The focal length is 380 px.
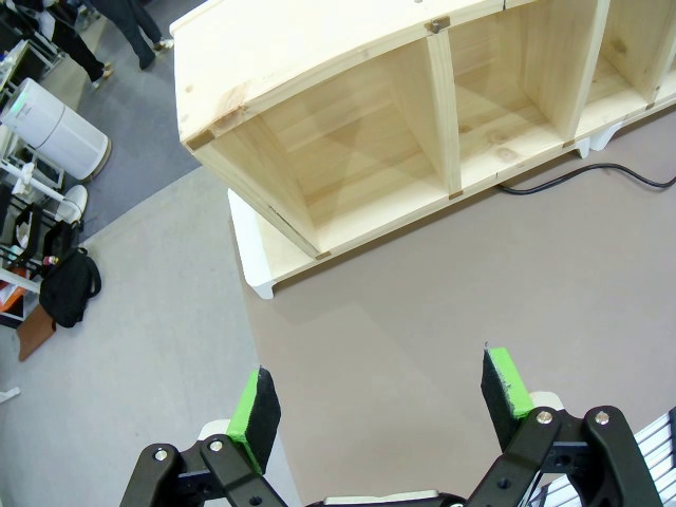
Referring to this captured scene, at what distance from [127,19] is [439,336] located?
2839mm

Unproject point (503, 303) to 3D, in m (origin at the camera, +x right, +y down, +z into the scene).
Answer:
(0.217, 0.058, 0.469)

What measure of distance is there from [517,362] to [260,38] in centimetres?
45.9

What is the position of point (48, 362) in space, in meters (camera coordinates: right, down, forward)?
(-1.739, 0.622, 1.771)

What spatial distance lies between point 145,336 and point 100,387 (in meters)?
0.412

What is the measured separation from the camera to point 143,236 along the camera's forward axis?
1.770 metres

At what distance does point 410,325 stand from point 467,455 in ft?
0.623

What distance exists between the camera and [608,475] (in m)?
0.060

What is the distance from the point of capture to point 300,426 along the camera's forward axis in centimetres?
49.8

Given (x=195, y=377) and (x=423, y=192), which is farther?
(x=195, y=377)

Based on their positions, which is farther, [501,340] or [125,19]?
[125,19]

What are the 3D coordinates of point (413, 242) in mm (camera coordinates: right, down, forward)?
(106, -24, 531)

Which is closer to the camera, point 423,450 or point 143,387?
point 423,450

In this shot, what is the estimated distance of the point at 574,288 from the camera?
444 mm

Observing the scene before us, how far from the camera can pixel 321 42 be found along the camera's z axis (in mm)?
247

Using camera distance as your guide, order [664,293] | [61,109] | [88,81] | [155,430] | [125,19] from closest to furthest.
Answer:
1. [664,293]
2. [155,430]
3. [61,109]
4. [125,19]
5. [88,81]

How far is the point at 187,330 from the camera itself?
151.6cm

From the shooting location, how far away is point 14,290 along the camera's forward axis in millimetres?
1820

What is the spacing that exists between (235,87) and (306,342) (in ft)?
1.218

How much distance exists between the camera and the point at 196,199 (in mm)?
1726

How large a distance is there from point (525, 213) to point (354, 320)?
28.5 cm

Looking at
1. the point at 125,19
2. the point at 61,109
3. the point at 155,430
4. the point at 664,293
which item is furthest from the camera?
the point at 125,19

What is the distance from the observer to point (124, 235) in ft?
5.986
